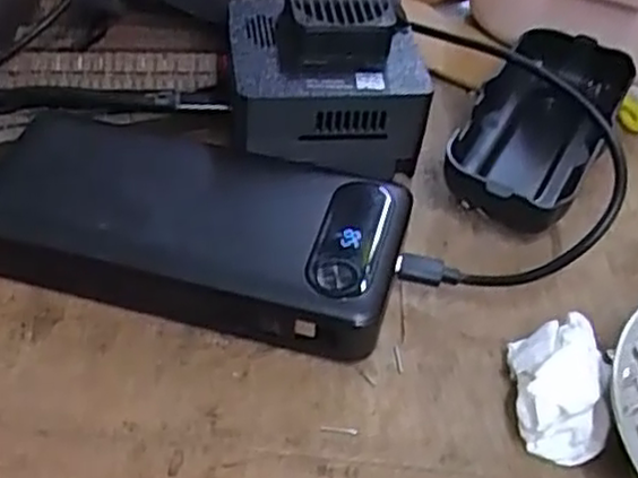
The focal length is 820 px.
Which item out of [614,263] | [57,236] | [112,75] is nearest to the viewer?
[57,236]

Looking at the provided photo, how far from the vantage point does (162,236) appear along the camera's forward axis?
0.280 metres

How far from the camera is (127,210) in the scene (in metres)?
0.286

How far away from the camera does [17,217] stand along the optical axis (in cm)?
29.3

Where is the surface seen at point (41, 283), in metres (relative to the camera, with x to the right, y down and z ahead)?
(-0.101, 0.016, 0.294)

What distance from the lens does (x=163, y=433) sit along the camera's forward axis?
256 millimetres

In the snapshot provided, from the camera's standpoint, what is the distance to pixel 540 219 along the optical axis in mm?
323

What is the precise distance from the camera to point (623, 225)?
33.0cm

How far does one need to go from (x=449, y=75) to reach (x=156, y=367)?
0.205m

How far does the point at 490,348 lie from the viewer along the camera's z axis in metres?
0.287

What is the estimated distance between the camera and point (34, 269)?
0.291 metres

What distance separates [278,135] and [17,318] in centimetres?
11.8

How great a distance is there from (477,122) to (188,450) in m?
0.181

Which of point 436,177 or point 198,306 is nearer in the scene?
point 198,306

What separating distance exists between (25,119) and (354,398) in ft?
0.604

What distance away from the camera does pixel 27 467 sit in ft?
0.808

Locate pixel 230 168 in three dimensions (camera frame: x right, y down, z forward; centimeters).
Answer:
(-3.3, -2.6, 30.9)

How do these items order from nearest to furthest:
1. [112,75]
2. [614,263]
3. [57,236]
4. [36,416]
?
1. [36,416]
2. [57,236]
3. [614,263]
4. [112,75]

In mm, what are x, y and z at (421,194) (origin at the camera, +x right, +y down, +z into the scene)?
(42, -18, 338)

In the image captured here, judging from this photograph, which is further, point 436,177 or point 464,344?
point 436,177

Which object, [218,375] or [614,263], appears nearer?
[218,375]

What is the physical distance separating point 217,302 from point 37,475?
0.078 metres

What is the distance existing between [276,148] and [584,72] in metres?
0.150
